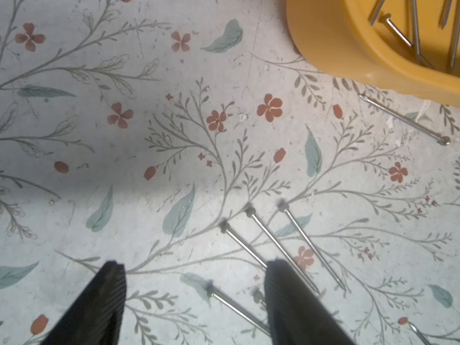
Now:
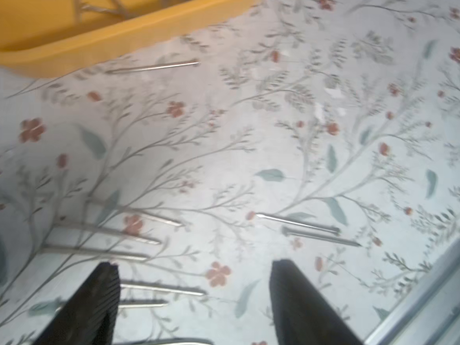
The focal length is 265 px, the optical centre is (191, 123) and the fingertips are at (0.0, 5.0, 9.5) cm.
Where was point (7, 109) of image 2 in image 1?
[261, 73]
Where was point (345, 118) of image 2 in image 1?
out of view
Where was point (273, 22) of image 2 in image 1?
out of view
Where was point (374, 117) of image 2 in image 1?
out of view
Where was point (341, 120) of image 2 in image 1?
out of view
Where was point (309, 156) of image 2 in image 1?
out of view
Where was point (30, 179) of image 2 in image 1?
[245, 154]
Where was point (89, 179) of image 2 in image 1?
[291, 189]
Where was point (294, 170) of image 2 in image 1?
out of view
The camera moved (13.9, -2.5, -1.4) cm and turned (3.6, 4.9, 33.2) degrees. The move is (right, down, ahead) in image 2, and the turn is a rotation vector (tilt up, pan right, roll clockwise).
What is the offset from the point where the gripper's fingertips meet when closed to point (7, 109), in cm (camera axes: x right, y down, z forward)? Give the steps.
In image 1: (261, 73)
Lens distortion: small
With the camera's turn undone = (261, 73) rotated by (-3.6, -4.9, -33.2) degrees = (205, 67)
Disparity in x = 205 - 7 = 198 px
Pixels from centre = 205 - 191 = 14 px
Depth = (focal length * move right - pixels from centre * move ahead) / disparity = (265 * 13.9 - 14 * (-1.4)) / 198 = (3683.5 - (-19.6)) / 198 = 3703.1 / 198 = 18.7 cm
Right of the camera = (x - centre x) * depth / focal length = (7 - 191) * 18.7 / 265 = -13.0 cm
Down from the camera = (y - centre y) * depth / focal length = (109 - 123) * 18.7 / 265 = -1.0 cm
From the fingertips = (right, down, depth) - fingertips = (-13.0, -1.0, 18.7) - (0.0, 5.0, 9.5) = (-13.0, -6.0, 9.2) cm
Between the fingers? no
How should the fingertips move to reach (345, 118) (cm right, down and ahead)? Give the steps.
In image 1: out of view, so can't triangulate
Depth ≈ 24.3 cm
Right of the camera = (x - centre x) * depth / focal length = (345 - 191) * 24.3 / 265 = 14.1 cm
Down from the camera = (y - centre y) * depth / focal length = (118 - 123) * 24.3 / 265 = -0.5 cm
From the fingertips = (right, down, depth) - fingertips = (14.1, -0.5, 24.3) - (0.0, 5.0, 9.5) = (14.1, -5.5, 14.8) cm
Between the fingers? no
